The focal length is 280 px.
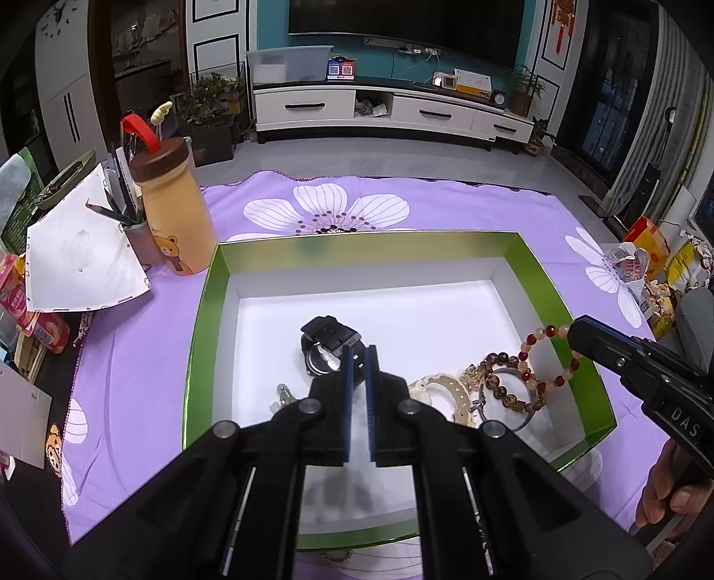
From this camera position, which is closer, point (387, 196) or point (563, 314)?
point (563, 314)

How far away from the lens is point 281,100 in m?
1.298

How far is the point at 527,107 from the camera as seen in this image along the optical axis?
1602 millimetres

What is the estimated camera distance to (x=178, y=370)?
0.194 meters

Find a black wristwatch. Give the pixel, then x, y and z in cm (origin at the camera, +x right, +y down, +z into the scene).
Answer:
(328,348), at (-1.7, 3.9, 16.0)

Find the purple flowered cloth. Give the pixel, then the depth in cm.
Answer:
(446, 205), 38.3 cm

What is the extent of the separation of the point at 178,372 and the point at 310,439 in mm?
193

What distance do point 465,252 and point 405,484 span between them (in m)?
0.206

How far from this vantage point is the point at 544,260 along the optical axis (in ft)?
1.064

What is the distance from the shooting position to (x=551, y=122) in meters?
1.788

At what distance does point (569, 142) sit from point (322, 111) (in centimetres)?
251.2

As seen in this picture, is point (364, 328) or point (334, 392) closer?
point (334, 392)

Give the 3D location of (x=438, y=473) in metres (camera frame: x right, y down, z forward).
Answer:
(0.020, 0.046, 0.052)

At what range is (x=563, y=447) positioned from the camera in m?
0.152

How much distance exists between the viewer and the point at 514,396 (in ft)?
0.628

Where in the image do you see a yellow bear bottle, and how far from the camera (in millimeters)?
(176, 214), 216 millimeters

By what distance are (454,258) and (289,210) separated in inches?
8.59

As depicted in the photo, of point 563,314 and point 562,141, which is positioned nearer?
point 563,314

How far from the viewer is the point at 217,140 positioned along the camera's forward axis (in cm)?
126.7

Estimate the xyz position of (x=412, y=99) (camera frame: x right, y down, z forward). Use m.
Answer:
(0.347, -1.148, 1.413)
